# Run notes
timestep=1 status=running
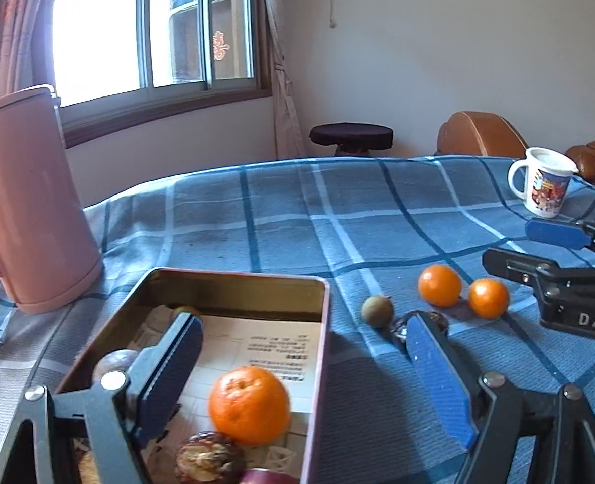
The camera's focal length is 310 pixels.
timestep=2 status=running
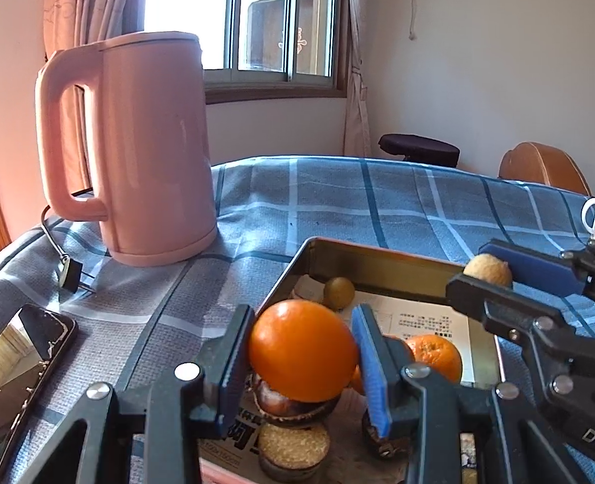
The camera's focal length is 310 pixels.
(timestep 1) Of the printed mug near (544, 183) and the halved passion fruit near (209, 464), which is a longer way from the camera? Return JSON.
{"value": "printed mug"}
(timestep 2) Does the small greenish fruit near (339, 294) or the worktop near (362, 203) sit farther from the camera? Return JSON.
{"value": "worktop"}
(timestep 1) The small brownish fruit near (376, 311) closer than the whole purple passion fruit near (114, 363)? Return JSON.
{"value": false}
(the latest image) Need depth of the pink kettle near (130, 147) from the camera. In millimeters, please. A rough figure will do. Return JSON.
{"value_mm": 242}
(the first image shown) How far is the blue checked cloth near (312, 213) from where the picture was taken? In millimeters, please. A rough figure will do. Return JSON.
{"value_mm": 388}
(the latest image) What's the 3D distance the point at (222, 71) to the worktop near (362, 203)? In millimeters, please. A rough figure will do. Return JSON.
{"value_mm": 1169}
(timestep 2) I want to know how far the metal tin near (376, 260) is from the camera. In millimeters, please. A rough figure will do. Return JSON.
{"value_mm": 249}
